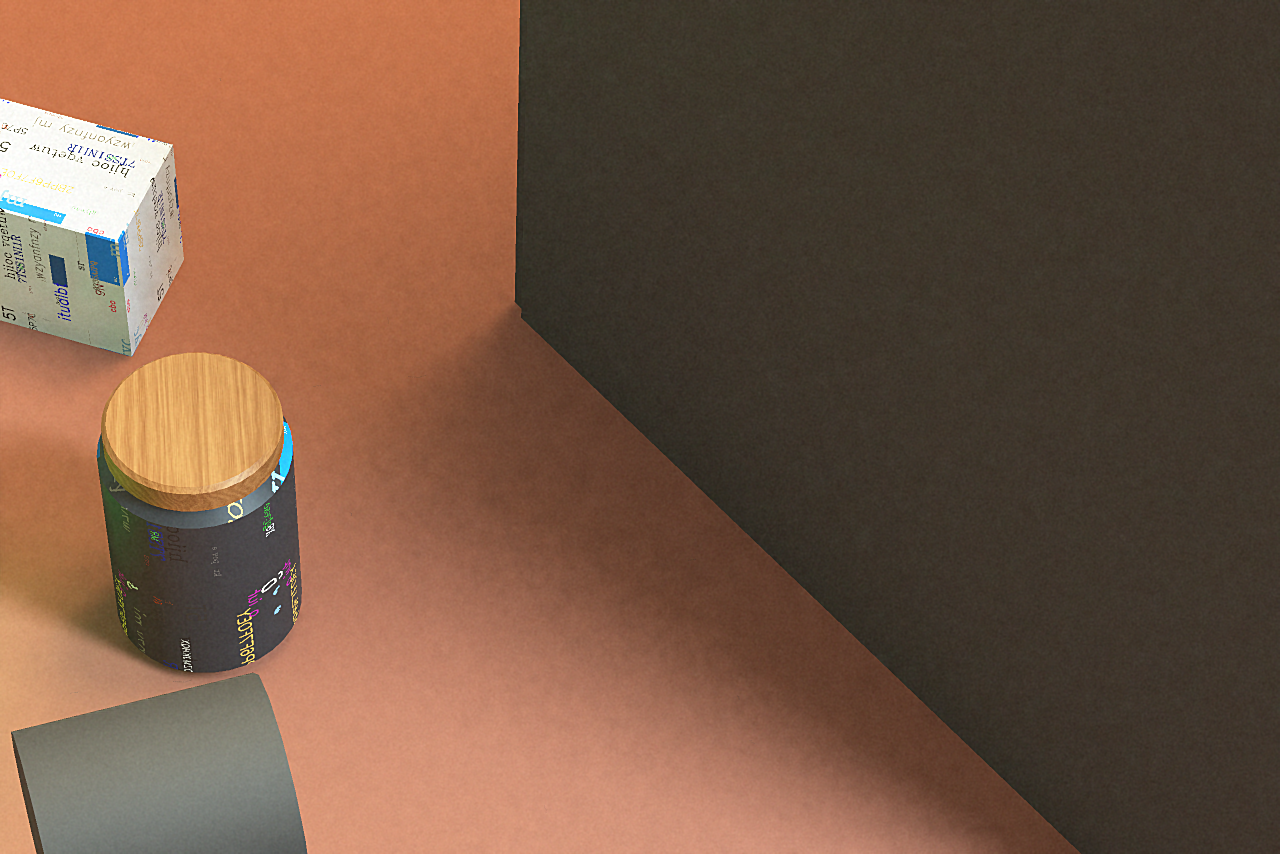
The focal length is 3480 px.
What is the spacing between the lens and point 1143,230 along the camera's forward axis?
45.33 inches

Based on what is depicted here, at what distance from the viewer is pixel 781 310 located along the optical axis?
1.37m

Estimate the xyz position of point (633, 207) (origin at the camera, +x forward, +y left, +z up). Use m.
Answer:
(1.428, 0.003, 0.090)

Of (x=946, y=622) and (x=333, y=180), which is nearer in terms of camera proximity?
(x=946, y=622)

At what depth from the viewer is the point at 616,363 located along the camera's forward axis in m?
1.51

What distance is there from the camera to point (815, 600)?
4.844 feet

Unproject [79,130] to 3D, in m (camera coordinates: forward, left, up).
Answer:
(1.521, 0.245, 0.130)

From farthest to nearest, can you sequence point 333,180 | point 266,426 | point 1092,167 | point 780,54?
point 333,180 > point 266,426 > point 780,54 > point 1092,167

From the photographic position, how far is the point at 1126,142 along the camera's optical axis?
1134 mm

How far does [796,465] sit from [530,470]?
14.0 centimetres

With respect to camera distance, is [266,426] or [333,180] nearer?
[266,426]

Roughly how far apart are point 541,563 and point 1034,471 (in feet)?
0.91

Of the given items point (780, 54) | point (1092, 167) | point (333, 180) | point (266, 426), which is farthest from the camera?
point (333, 180)

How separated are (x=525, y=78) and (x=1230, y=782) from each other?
16.50 inches

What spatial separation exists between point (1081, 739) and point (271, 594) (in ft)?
1.09

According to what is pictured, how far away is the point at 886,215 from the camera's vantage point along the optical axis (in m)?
1.27

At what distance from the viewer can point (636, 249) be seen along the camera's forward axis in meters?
1.45

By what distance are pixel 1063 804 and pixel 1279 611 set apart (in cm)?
21.8

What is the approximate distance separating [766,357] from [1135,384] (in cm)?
23.5

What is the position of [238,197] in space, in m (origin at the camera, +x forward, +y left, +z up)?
(1.605, 0.185, 0.106)

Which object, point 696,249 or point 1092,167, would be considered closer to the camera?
point 1092,167

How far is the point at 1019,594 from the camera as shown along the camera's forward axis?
1.34 metres

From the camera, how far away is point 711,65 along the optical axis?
132.0 centimetres
